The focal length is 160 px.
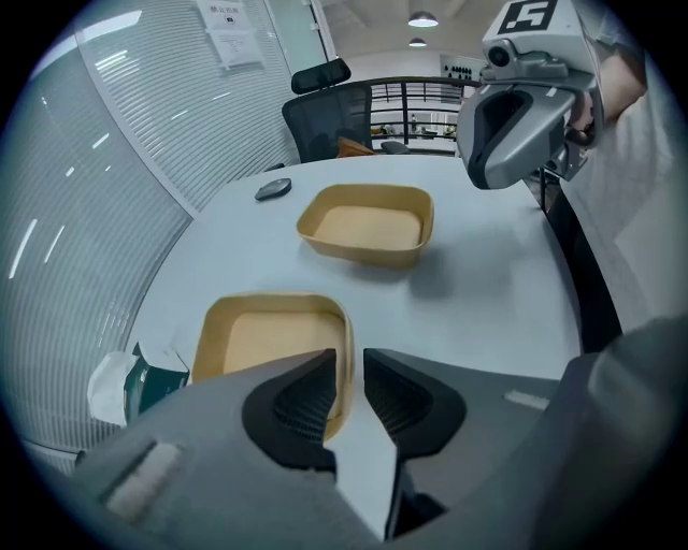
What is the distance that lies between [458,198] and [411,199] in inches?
4.17

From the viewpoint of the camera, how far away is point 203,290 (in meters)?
0.247

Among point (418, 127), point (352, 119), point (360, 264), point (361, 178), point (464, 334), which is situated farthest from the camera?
point (418, 127)

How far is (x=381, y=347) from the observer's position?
0.495ft

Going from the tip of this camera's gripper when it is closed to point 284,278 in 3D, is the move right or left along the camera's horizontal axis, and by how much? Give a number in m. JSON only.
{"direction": "left", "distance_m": 0.095}

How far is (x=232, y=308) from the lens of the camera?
159 mm

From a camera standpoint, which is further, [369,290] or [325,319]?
[369,290]

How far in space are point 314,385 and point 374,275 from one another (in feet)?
0.457

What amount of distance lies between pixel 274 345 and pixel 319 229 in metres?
0.175

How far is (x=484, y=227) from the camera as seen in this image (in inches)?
7.63

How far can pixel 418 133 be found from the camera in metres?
1.823

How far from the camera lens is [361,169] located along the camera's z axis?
1.095 feet

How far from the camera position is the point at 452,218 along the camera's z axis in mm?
213

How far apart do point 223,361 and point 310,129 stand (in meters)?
1.075

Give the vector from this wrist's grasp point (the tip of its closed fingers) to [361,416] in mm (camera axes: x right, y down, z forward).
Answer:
(6, 83, 11)

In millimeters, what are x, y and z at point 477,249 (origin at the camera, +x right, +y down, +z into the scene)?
(174, -28, 180)

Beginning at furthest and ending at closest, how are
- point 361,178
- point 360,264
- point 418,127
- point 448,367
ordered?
point 418,127
point 361,178
point 360,264
point 448,367

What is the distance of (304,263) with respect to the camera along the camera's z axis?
226mm

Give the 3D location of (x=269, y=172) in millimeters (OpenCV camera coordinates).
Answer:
(-257, -329, 465)

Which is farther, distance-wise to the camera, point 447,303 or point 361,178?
point 361,178

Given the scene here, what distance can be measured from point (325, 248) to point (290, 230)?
0.353ft

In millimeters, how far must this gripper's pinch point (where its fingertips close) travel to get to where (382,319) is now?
63

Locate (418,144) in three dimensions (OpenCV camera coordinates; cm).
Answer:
(96.6, -168.7, 173.5)

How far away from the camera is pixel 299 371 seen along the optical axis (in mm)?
76

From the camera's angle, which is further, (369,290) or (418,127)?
(418,127)

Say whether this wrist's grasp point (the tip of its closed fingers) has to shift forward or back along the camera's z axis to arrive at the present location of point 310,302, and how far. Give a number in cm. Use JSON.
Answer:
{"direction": "forward", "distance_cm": 4.1}

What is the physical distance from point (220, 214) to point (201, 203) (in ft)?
0.785
